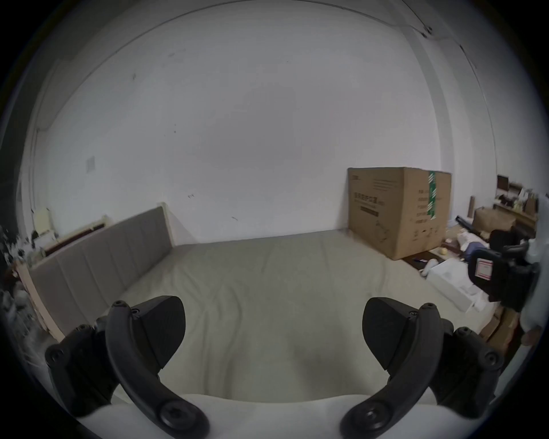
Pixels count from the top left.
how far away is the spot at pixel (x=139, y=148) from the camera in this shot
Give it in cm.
100.3 centimetres
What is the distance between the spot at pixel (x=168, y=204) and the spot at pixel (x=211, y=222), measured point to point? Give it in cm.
40.7 centimetres
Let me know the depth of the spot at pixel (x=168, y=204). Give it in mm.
1158 millimetres
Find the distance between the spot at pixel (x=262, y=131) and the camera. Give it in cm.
107.0 centimetres
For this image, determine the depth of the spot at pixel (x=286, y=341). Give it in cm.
39.2 centimetres
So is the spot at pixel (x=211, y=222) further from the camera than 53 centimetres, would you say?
yes
